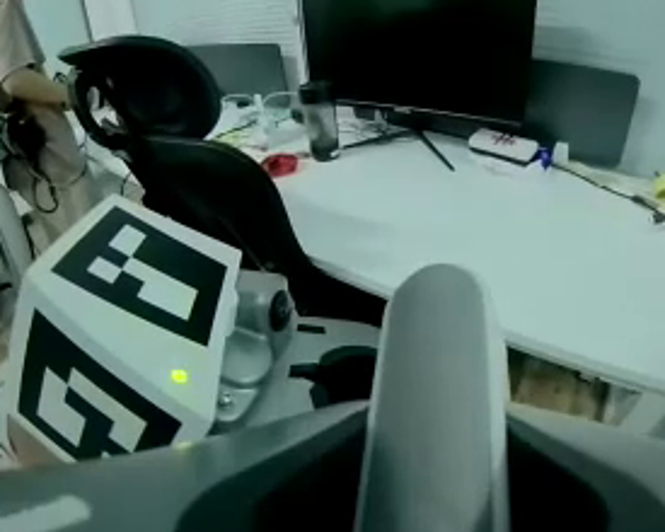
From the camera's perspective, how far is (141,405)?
95mm

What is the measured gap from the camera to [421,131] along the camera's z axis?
3.231 ft

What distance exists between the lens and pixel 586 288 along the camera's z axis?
476mm

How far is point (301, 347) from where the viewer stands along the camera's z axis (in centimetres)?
17.2

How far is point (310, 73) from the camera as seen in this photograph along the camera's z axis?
3.208 feet

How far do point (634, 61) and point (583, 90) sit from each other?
0.145 m

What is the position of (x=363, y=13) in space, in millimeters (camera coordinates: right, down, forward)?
(49, -613, 773)

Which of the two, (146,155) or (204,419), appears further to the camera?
(146,155)

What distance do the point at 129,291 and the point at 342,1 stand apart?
95.1 centimetres

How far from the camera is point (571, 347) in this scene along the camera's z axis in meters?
0.413

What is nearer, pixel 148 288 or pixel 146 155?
pixel 148 288

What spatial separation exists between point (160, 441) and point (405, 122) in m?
1.055

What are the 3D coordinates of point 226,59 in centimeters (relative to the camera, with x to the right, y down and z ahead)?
(-45.7, -79.9, 134.7)

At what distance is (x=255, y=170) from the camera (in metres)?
0.453

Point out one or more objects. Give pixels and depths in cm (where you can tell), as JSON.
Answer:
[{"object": "white desk", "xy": [482, 243], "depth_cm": 60.2}, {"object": "monitor", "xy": [424, 35], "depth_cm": 71.9}, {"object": "person", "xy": [15, 59]}]

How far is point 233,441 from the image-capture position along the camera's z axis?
0.281ft

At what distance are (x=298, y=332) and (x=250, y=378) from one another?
0.053 meters

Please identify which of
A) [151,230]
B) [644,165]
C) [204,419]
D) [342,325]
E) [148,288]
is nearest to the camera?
[204,419]
